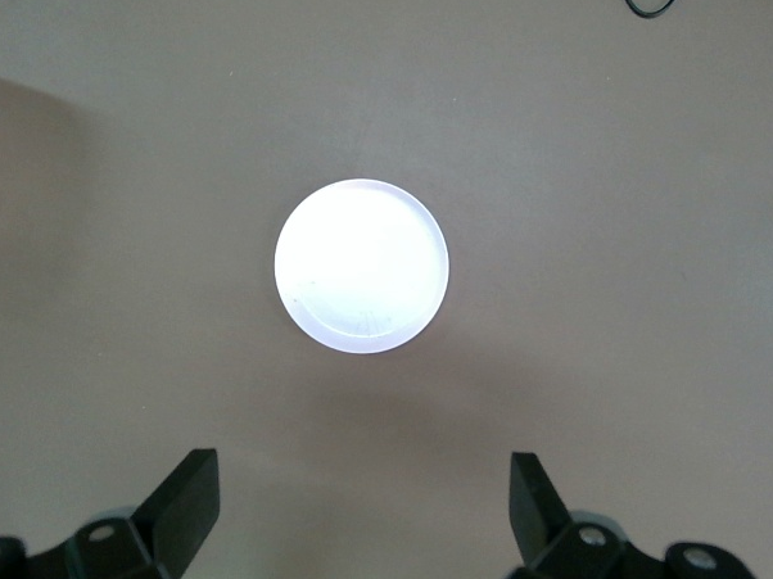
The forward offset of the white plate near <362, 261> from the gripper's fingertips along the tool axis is 38.6 centimetres.
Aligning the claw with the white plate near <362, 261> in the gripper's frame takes 2.7 centimetres to the left and 3.9 centimetres up.
